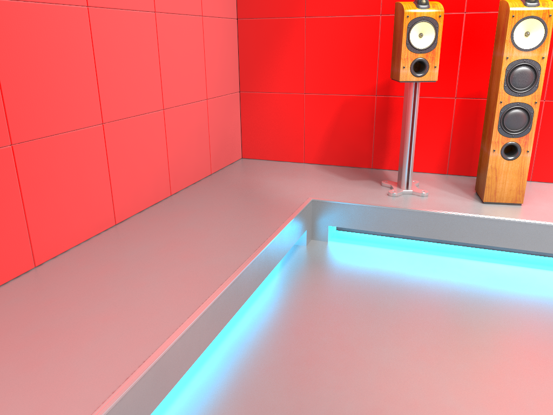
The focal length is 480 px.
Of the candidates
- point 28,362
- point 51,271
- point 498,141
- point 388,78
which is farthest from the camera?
point 388,78

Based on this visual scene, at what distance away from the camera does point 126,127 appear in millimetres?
2367

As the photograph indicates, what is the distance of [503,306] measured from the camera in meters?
2.09

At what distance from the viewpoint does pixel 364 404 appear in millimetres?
1538

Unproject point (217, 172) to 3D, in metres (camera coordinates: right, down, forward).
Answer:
(-0.40, -0.24, 3.30)

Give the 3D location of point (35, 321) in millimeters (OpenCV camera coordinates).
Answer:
(-782, 371, 1557)

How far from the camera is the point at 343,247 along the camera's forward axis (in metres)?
2.70

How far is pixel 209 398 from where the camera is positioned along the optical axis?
61.8 inches

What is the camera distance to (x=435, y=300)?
2.14 m

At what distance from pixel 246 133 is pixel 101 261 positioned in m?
1.88

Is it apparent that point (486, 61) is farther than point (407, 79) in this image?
Yes

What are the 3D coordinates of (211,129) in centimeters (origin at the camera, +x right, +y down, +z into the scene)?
(-43, -52, 320)

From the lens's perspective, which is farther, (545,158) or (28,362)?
(545,158)

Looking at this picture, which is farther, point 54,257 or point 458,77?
point 458,77

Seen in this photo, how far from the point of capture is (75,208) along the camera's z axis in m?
2.10

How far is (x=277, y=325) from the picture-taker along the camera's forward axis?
197cm

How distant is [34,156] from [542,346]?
2084mm

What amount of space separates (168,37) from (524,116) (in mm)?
1918

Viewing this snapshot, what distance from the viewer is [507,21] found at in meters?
2.33

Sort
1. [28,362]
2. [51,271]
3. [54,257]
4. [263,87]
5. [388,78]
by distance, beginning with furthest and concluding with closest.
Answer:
[263,87], [388,78], [54,257], [51,271], [28,362]

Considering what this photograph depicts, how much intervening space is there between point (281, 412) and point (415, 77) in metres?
1.85

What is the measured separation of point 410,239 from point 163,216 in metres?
1.41

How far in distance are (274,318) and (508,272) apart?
1238 millimetres
